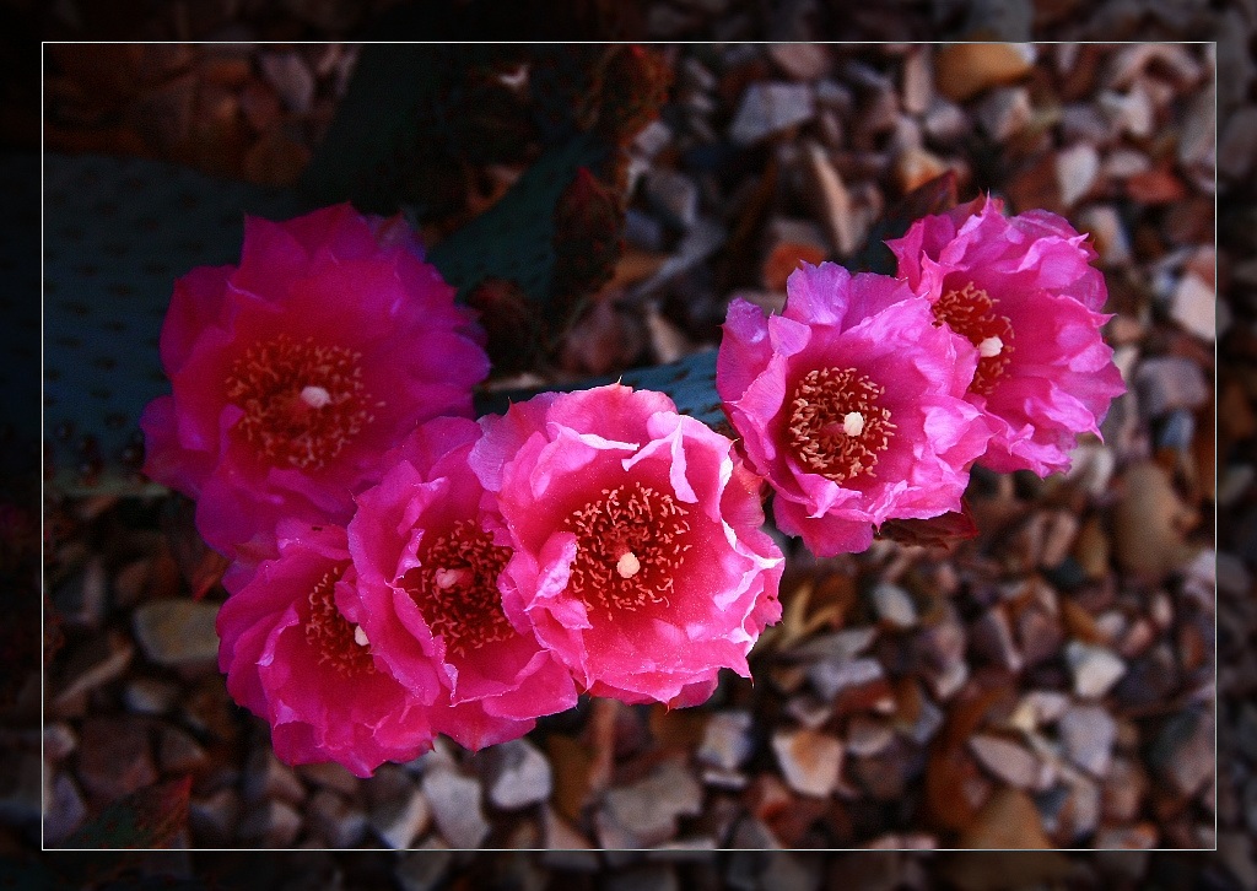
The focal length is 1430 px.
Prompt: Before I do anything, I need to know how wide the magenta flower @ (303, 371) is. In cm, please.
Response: Best guess: 6.4 cm.

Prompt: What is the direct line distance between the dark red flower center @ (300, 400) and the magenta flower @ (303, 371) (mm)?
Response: It's about 8 mm.

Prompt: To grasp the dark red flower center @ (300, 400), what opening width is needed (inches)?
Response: About 1.1 in, judging by the image.

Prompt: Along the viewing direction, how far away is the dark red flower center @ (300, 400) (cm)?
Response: I'd estimate 27.0 cm.

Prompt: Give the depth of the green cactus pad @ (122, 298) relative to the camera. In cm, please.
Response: It's roughly 33.2 cm from the lens.

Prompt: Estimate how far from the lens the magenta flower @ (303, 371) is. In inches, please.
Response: Estimated at 10.9 in.

